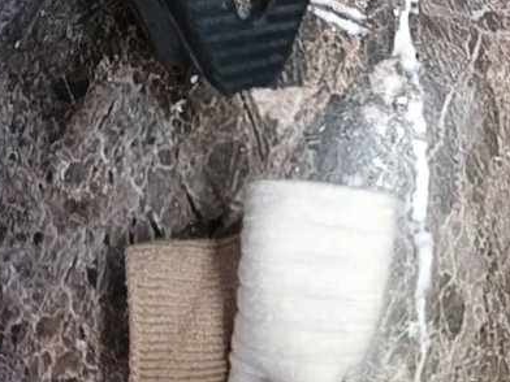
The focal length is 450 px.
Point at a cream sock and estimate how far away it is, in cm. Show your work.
Location: (316, 239)
Edge pixels: (234, 325), (367, 346)
Apparent size = √((367 − 234)² + (346 − 325)²) = 135 px
Actual size ≈ 2.8 cm
Distance from the camera = focal length × actual size / apparent size = 450 × 2.8 / 135 = 9.3 cm
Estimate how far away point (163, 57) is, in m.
0.111
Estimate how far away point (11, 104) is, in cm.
10.2
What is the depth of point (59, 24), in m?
0.109
